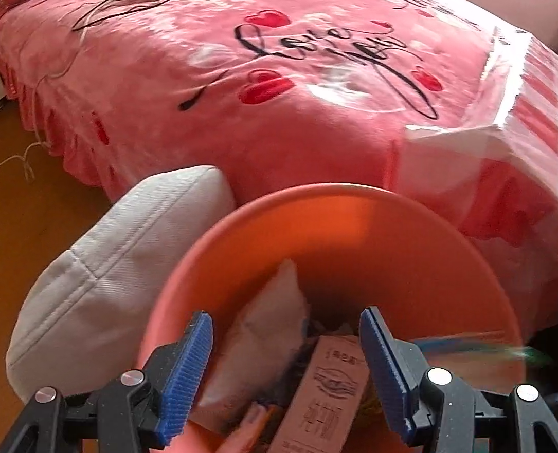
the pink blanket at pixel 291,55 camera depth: 34.0 cm
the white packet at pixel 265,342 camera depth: 20.9 cm
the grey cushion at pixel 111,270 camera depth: 19.1 cm
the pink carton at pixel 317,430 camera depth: 19.7 cm
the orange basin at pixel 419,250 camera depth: 19.0 cm
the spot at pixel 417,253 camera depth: 19.3 cm
